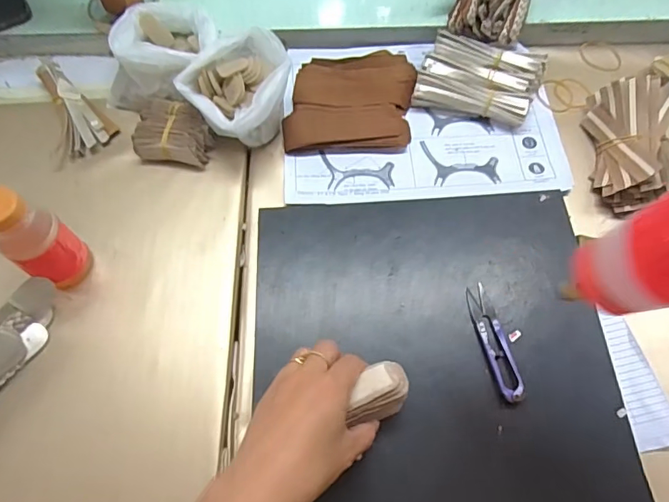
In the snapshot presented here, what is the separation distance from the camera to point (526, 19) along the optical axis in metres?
0.568

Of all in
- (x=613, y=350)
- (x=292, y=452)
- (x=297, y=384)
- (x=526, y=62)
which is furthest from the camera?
(x=526, y=62)

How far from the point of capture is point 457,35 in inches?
21.64

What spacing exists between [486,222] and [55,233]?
0.386 metres

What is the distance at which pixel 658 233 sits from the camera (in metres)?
0.215

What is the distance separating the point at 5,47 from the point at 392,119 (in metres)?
0.469

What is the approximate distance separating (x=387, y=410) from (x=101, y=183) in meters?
0.373

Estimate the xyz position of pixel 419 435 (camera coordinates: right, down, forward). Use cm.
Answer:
(6.8, 14.7, 38.0)

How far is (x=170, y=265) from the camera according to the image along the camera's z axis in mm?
463

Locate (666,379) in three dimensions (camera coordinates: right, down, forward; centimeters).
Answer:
(29.1, 11.2, 41.6)

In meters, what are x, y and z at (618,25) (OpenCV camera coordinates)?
(0.342, -0.270, 0.571)

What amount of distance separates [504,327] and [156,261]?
0.331m

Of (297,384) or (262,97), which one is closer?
(297,384)

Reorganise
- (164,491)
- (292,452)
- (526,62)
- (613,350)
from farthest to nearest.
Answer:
(526,62)
(613,350)
(164,491)
(292,452)

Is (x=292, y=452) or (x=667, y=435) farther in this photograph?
(x=667, y=435)

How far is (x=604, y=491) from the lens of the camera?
0.352 metres

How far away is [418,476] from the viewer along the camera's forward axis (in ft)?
1.208

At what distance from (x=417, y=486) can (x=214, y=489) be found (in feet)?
0.529

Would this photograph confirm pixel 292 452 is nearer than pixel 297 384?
Yes

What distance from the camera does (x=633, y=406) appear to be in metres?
0.402

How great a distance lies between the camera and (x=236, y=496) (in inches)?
10.97

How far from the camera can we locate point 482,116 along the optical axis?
528 millimetres

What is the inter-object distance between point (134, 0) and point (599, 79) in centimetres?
55.2
